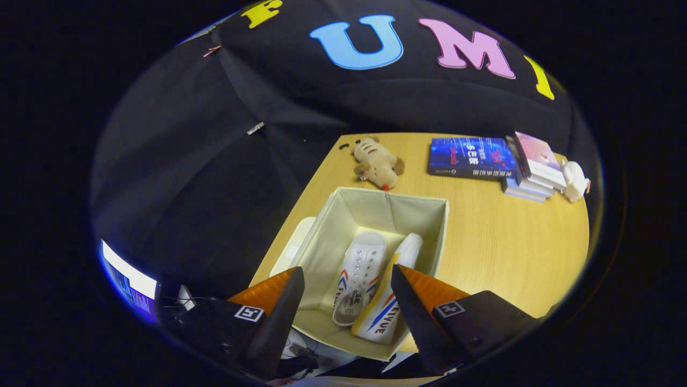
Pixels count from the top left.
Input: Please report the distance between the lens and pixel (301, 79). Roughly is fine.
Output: about 24 in
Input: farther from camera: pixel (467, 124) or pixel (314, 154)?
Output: pixel (314, 154)
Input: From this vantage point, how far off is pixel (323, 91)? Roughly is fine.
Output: about 25 in
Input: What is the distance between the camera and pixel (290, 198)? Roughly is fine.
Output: about 42 in
